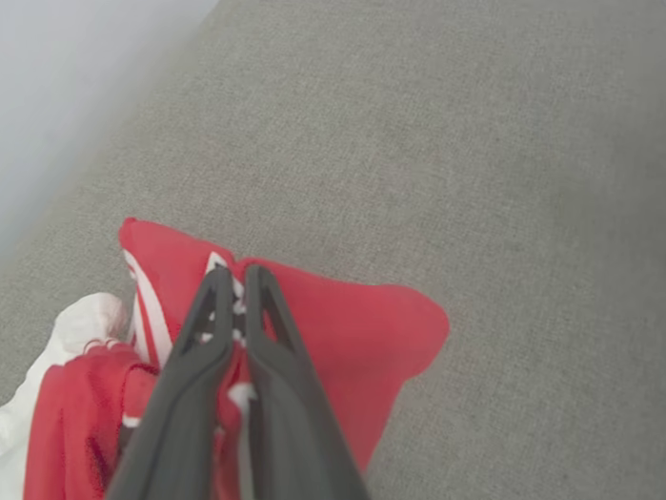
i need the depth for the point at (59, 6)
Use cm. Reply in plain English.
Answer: Maybe 44.5 centimeters.
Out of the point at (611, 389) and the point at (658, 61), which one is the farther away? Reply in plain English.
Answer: Farther: the point at (658, 61)
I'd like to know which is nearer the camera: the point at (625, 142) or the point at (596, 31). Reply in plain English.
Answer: Looks like the point at (625, 142).
